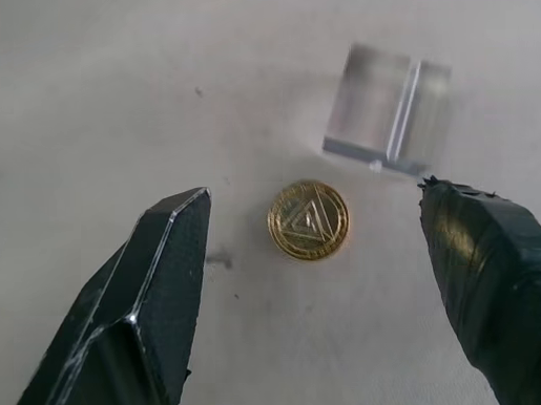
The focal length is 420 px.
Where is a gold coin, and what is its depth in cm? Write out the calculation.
Location: (309, 219)
Opposite edges: (268, 220), (348, 220)
Span in pixels = 348 − 268 = 80 px
Actual span ≈ 2.3 cm
Depth = focal length × actual span ÷ span in pixels = 420 × 2.3 ÷ 80 = 12.1 cm
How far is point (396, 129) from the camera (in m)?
0.11
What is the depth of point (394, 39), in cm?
13.0
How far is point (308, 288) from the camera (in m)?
0.11
